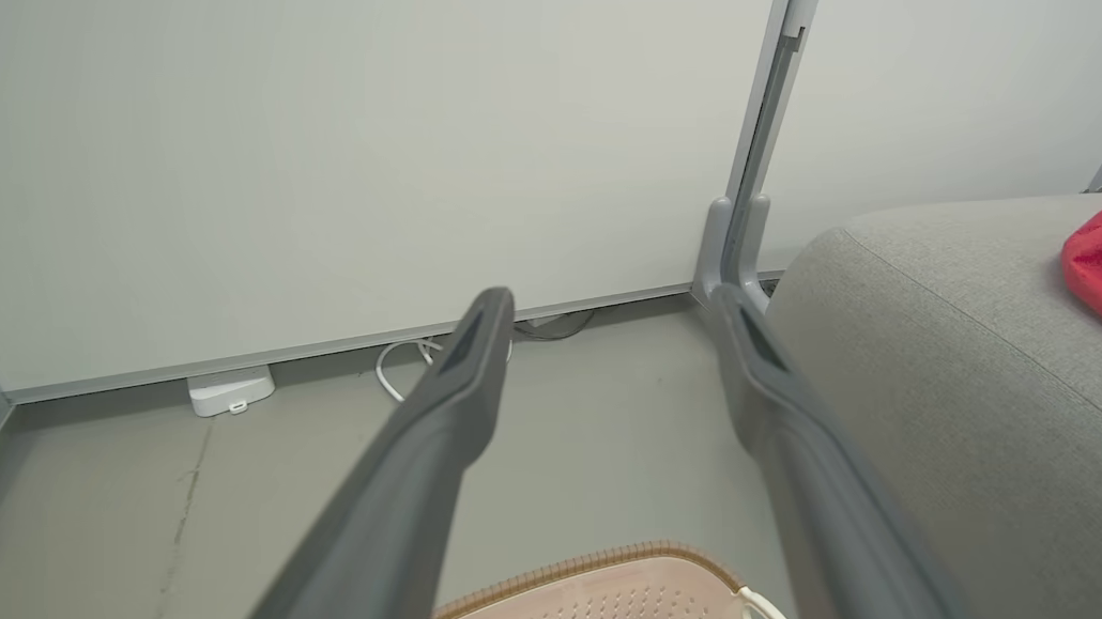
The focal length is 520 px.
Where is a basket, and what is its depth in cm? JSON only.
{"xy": [634, 597], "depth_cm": 43.6}
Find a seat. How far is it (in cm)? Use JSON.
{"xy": [1091, 458], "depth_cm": 34.6}
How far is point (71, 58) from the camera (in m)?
0.434
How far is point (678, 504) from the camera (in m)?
0.634
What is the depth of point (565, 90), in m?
0.641
